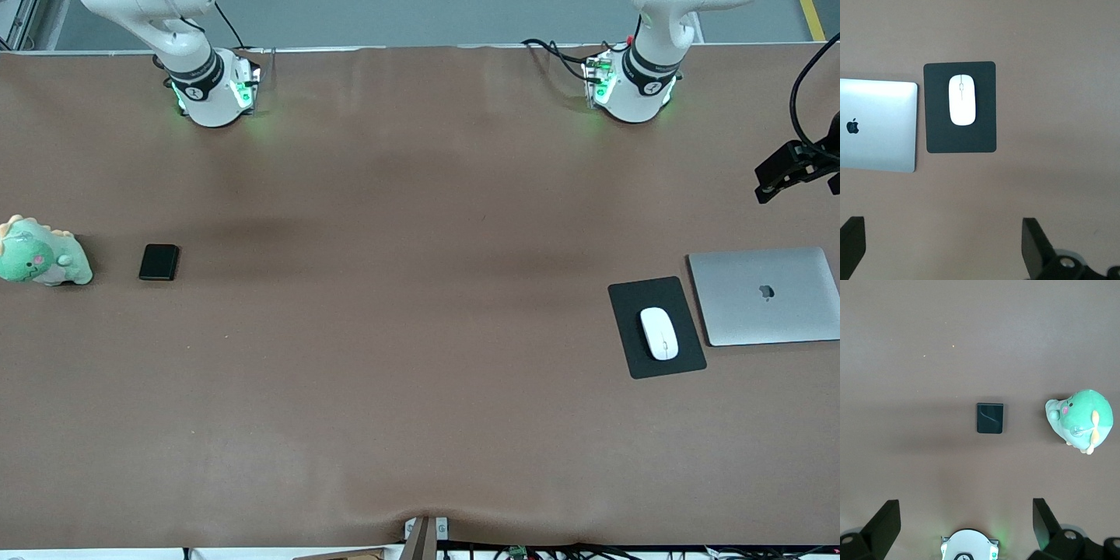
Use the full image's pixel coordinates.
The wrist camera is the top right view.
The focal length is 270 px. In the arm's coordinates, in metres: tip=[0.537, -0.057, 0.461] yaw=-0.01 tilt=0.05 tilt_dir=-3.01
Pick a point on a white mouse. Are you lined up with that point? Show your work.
White mouse: at (961, 98)
Going straight down, the gripper lands at: (966, 138)
Error right in the picture ≈ -0.008 m
Error up in the picture ≈ 0.091 m
Picture right, in the arm's axes = (cos(yaw), sin(yaw)) = (cos(-0.01), sin(-0.01)) = (1.000, -0.010)
Picture up, in the arm's axes = (-sin(yaw), cos(yaw)) = (0.010, 1.000)
Move = error right × picture right + error up × picture up = -0.008 × (1.000, -0.010) + 0.091 × (0.010, 1.000) = (-0.007, 0.091) m
New position = tip + move = (0.537, -0.057) + (-0.007, 0.091) = (0.530, 0.034) m
Length of the move = √((-0.007)² + 0.091²) = 0.091 m
Lined up (within 0.02 m)? 0.091 ≥ 0.02, so no
